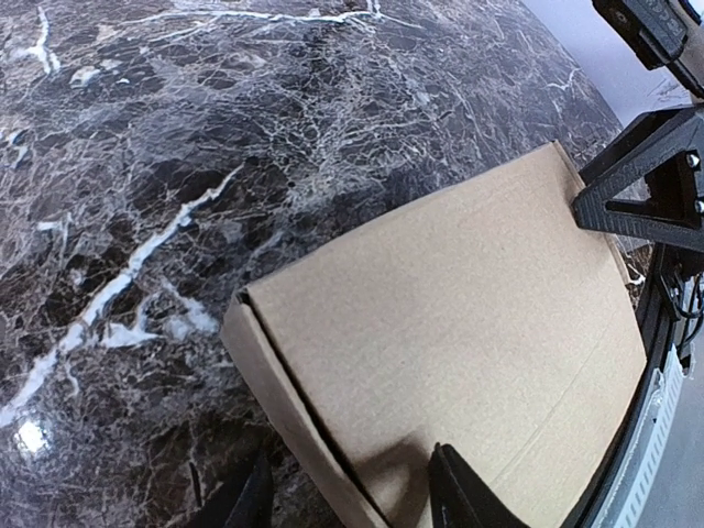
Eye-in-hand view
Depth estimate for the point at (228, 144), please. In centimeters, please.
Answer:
16.0 centimeters
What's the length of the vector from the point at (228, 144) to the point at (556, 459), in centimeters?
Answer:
19.0 centimeters
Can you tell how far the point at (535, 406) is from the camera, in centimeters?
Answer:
11.6 centimeters
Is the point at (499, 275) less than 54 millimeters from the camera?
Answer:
nope
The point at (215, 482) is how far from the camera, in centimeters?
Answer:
11.4 centimeters
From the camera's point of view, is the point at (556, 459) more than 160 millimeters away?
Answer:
nope
